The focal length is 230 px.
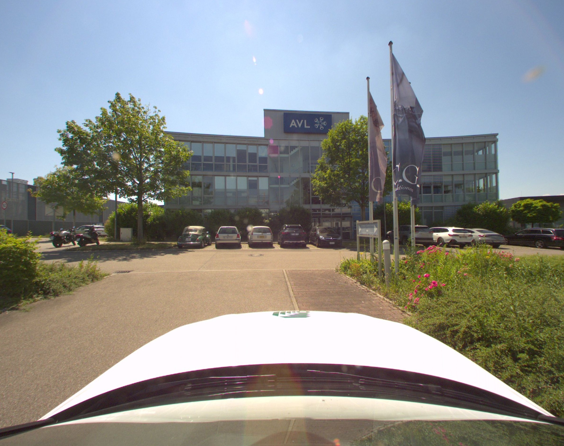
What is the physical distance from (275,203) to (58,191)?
1983 centimetres

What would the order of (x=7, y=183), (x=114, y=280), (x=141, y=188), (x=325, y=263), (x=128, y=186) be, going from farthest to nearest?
(x=7, y=183) > (x=128, y=186) > (x=141, y=188) > (x=325, y=263) > (x=114, y=280)

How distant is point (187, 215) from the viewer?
20.7m

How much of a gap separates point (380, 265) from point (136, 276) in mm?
7315

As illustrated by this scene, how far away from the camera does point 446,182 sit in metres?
28.6

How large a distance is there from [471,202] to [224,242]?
1092 inches

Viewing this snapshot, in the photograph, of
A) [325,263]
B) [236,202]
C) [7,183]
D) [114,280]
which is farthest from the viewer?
[7,183]

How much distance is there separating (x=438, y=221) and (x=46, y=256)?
1124 inches

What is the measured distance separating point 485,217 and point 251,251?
2317cm

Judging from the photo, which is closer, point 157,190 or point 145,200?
point 157,190

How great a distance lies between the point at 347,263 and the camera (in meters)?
7.67

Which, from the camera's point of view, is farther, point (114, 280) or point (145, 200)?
point (145, 200)

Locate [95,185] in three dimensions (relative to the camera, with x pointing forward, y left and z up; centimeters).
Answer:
(1363, 1088, 217)

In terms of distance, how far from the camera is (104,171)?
15519 mm

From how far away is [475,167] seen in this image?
25.9 meters

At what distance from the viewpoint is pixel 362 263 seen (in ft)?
23.8

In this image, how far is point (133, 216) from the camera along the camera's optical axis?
19661 mm

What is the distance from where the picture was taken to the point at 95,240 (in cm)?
1615

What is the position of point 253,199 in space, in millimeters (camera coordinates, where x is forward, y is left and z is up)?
(25883, 3219, 2592)

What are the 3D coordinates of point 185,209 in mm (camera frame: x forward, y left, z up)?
(21897, 9159, 1224)

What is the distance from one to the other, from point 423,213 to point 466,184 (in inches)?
327

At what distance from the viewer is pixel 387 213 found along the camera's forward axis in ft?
73.5

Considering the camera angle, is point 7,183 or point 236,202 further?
point 7,183
